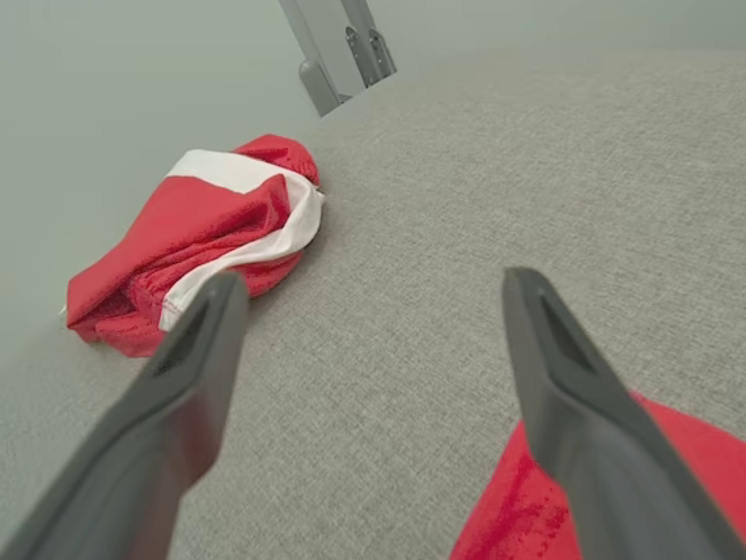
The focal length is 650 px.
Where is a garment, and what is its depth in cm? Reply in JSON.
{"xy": [230, 212], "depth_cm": 34.8}
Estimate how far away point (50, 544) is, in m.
0.061
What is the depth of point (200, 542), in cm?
24.9
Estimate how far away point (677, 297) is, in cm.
23.4
